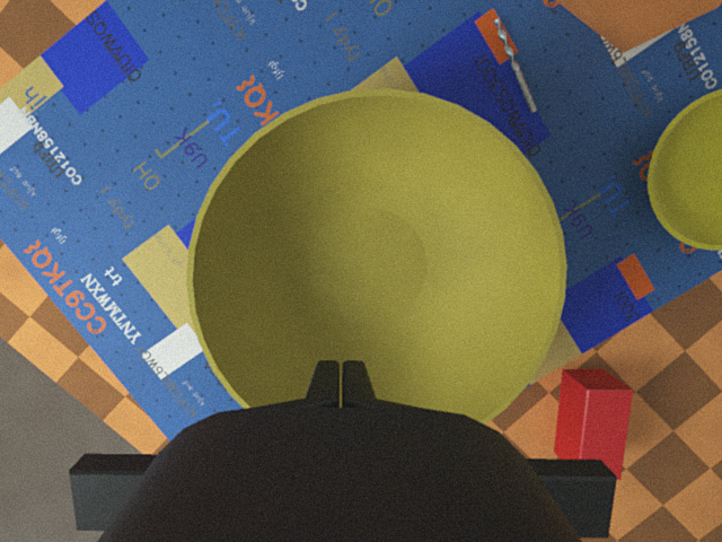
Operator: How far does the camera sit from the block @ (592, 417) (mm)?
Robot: roughly 264 mm
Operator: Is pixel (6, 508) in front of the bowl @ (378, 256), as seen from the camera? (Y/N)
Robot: N
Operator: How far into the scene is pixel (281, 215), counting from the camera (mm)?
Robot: roughly 249 mm
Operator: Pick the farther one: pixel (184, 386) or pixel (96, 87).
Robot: pixel (184, 386)
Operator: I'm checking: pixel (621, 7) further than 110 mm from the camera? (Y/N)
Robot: Y
